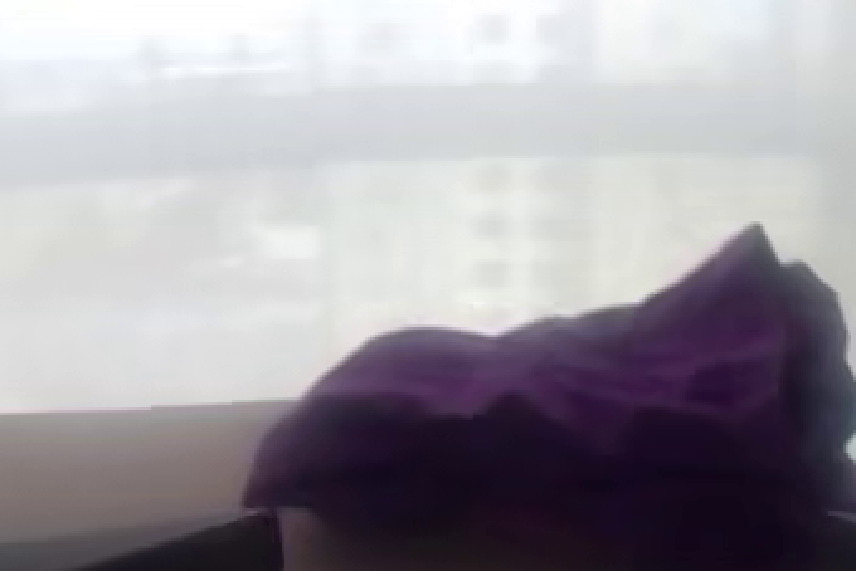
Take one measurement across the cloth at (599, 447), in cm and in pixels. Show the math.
True size ≈ 25.5 cm
Edge pixels: (336, 525), (851, 374)
Size in the image = sqrt((851 - 336)^2 + (525 - 374)^2) = 537 px
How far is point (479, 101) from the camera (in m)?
0.753
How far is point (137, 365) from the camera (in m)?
0.740
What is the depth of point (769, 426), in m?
0.341
